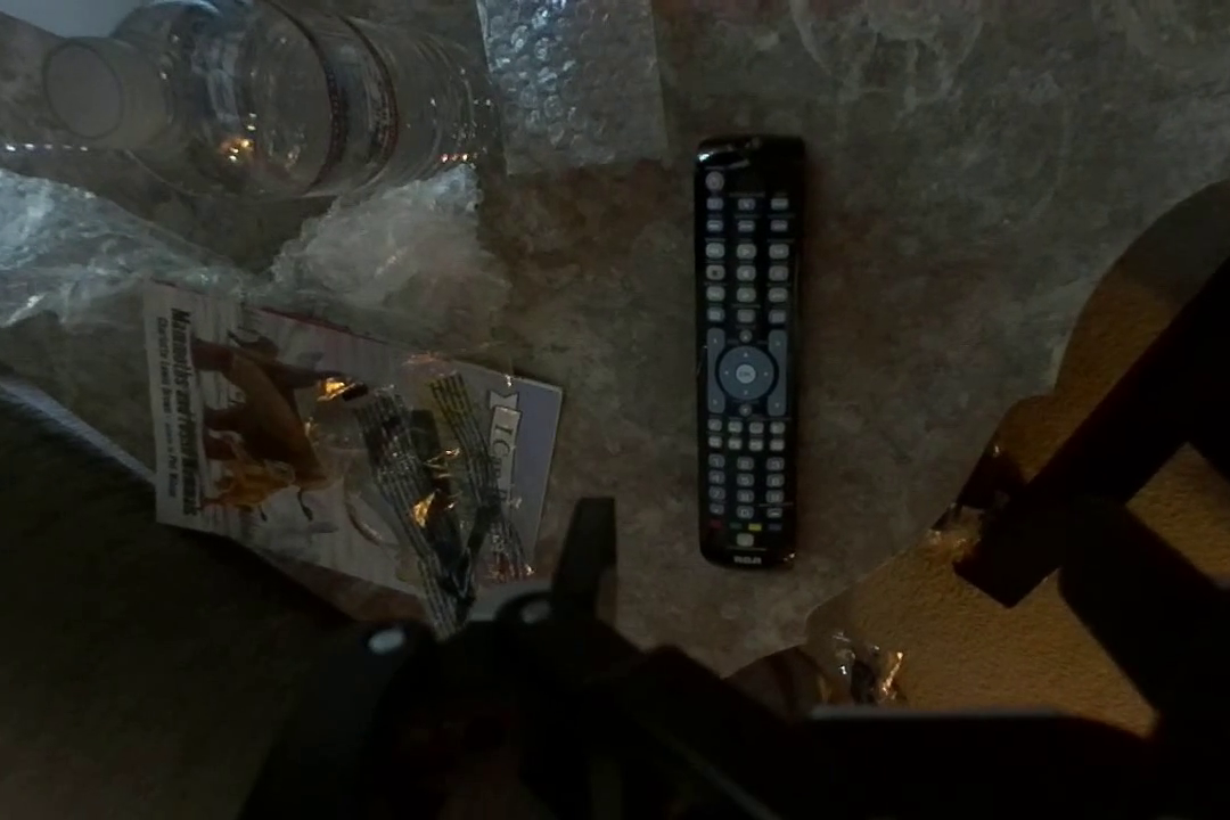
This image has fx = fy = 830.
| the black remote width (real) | 4.3 centimetres |
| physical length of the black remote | 20.2 centimetres |
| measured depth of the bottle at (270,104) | 26.0 centimetres |
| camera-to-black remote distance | 35.5 centimetres |
